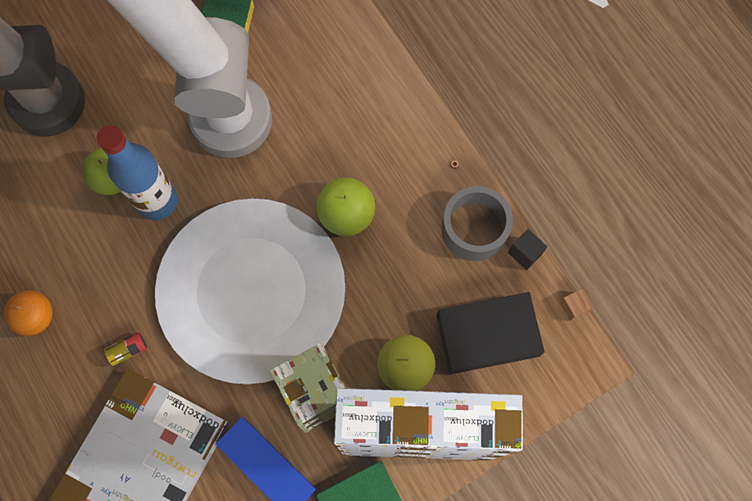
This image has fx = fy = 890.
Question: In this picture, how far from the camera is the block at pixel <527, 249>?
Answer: 3.9 feet

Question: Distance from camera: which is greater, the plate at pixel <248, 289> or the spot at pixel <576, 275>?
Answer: the spot at pixel <576, 275>

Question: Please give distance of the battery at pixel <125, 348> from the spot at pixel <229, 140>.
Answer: 1.0 feet

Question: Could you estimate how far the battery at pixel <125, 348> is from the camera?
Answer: 3.9 feet

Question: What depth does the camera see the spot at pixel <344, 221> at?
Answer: 3.9 feet

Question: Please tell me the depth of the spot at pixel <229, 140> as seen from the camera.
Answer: 4.1 feet

